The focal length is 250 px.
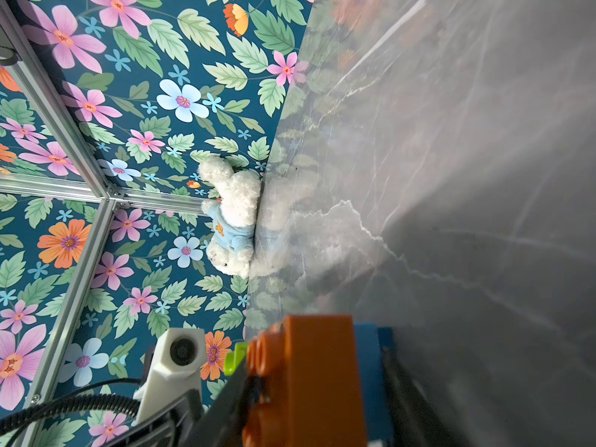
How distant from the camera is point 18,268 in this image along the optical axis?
62.4 cm

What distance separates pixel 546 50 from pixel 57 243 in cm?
89.5

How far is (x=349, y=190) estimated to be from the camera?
15.5cm

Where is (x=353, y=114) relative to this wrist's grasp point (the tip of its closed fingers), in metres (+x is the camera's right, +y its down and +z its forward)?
(0.030, -0.115, 0.065)

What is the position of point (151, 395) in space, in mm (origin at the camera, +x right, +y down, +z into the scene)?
(-103, 114, 188)

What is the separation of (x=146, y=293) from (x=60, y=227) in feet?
0.877

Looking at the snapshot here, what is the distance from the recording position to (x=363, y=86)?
0.151 m

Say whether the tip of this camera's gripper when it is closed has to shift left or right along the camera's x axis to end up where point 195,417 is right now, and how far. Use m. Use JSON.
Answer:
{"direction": "left", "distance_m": 0.069}

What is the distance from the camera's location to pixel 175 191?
71.8 centimetres

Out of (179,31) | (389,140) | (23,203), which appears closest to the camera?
(389,140)

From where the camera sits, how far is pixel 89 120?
51.0cm

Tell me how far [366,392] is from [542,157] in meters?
0.079

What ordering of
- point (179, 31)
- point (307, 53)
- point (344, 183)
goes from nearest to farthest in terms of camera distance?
point (344, 183), point (307, 53), point (179, 31)

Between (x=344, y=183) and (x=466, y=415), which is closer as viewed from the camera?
(x=466, y=415)

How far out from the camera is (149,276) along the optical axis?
687 mm

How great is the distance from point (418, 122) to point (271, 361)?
0.101 m

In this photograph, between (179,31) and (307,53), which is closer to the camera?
(307,53)

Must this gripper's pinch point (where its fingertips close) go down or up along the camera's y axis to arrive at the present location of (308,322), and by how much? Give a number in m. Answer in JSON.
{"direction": "up", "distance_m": 0.022}

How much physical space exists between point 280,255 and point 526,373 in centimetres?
24.8

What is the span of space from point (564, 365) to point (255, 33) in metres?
0.438

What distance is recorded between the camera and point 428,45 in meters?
0.101

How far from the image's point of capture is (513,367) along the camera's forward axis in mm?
61

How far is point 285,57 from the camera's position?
392mm

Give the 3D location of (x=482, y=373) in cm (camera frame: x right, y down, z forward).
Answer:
(5.2, 4.0, 6.9)

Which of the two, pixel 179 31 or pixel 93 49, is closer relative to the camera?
pixel 179 31

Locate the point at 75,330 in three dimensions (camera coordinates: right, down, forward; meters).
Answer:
(-0.501, 0.225, 0.606)

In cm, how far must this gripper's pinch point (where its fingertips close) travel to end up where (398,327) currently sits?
3.7
